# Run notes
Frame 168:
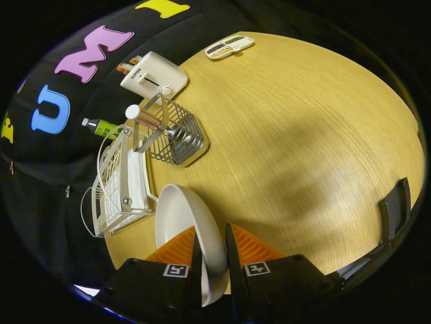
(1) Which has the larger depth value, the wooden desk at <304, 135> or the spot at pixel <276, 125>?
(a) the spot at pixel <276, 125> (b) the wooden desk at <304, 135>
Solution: (a)
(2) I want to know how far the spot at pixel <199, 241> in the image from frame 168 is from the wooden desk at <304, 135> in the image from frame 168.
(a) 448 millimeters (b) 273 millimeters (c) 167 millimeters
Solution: (c)
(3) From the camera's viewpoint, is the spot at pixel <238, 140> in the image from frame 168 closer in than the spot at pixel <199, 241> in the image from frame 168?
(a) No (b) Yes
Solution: (a)
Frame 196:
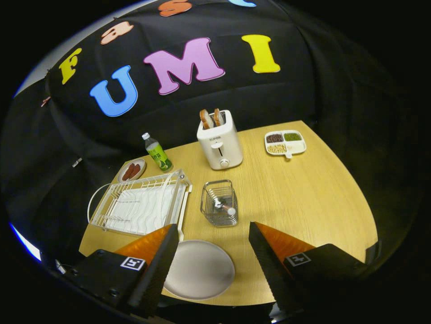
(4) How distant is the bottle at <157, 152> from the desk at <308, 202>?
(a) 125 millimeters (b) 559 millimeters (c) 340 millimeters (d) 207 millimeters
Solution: (b)
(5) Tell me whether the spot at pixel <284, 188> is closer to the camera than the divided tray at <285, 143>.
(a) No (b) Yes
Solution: (b)
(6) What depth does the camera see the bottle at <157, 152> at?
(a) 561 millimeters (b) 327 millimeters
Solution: (a)
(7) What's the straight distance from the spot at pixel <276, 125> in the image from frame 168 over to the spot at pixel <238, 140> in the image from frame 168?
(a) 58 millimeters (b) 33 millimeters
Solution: (a)
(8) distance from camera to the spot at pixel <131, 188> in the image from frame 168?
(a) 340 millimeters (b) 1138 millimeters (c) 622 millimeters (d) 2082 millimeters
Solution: (a)
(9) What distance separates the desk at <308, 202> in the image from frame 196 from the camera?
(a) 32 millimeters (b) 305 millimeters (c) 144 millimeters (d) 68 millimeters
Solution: (b)
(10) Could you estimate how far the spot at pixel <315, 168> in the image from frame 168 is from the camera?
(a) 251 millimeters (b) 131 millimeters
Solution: (b)
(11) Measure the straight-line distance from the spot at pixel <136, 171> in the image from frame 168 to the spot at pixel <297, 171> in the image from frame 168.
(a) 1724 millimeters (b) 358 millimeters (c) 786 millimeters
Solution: (b)
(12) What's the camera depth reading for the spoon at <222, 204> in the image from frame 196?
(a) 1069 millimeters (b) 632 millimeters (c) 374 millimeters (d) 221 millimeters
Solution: (c)
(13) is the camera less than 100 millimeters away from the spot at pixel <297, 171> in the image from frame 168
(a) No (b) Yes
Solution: (a)
